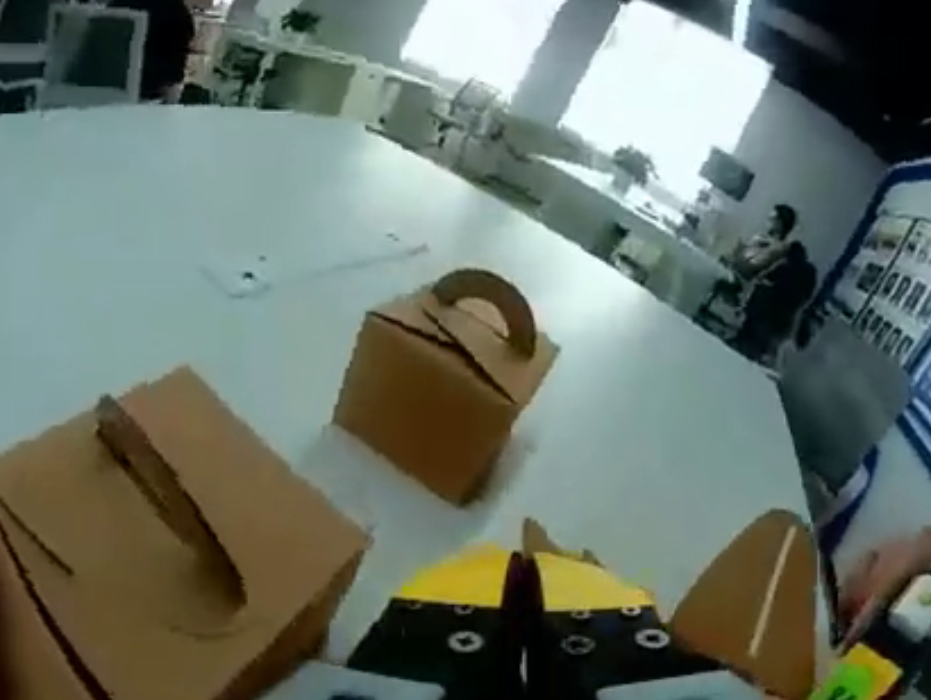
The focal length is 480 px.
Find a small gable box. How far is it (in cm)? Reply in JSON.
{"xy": [443, 376], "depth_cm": 24.4}
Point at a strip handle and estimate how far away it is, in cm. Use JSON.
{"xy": [175, 496], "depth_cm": 8.7}
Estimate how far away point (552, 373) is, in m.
0.463
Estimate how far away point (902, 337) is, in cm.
207.5
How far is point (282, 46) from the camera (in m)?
2.881
